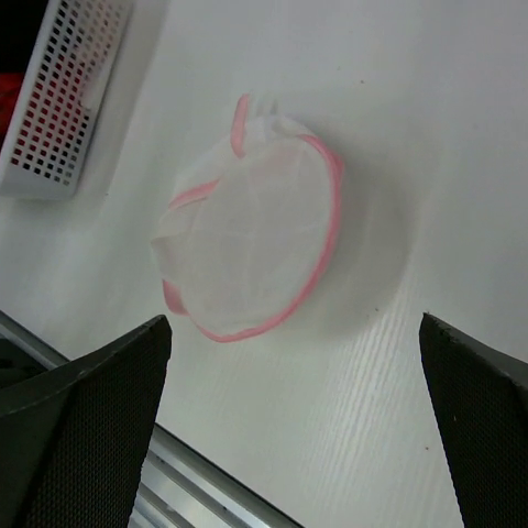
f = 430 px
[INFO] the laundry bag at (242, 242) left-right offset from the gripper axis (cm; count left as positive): 4
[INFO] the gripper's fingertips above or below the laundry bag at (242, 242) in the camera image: below
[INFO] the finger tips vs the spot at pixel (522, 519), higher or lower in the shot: higher
